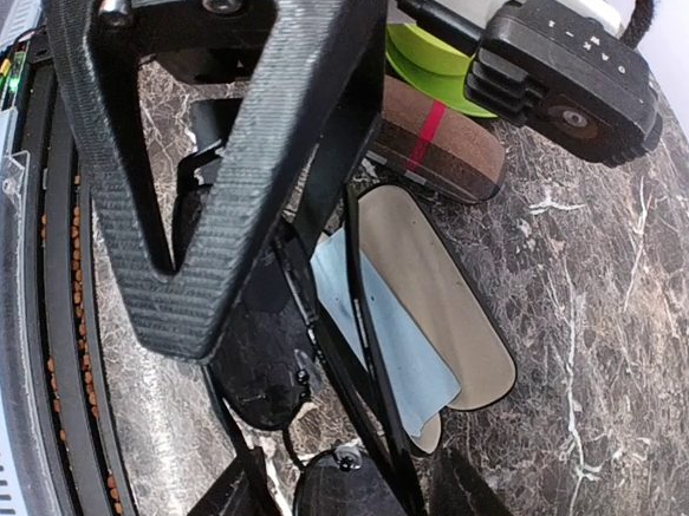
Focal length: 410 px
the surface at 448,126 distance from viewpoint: 278 mm
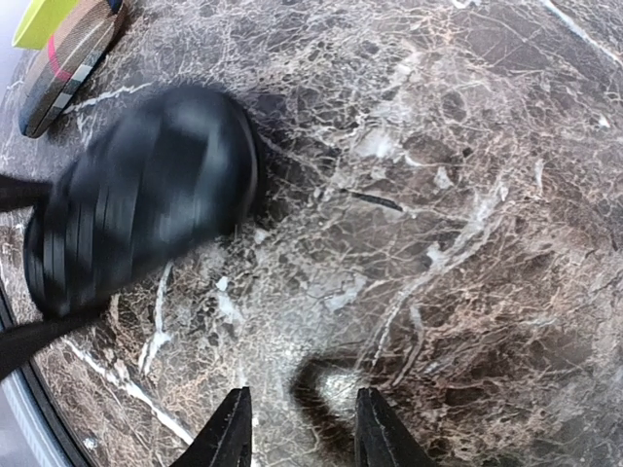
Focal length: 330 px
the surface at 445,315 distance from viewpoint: 90 mm
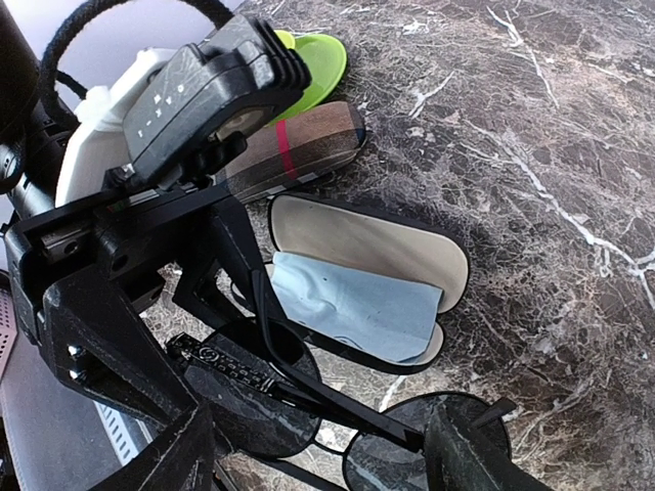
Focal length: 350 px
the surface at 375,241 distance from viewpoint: 234 mm
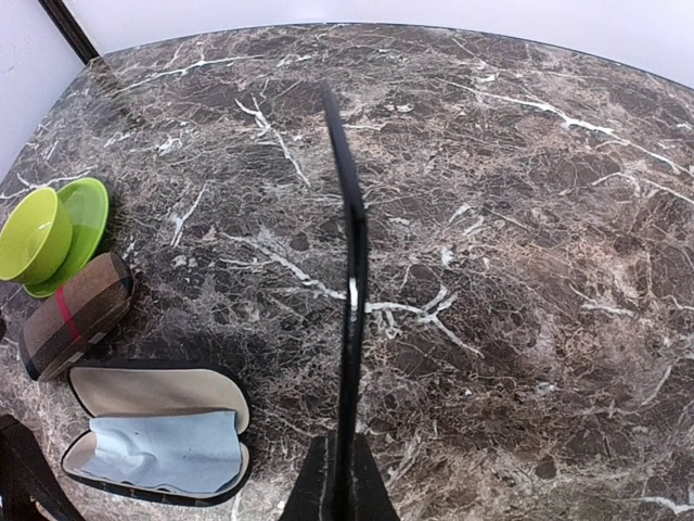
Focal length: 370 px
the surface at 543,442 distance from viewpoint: 201 mm
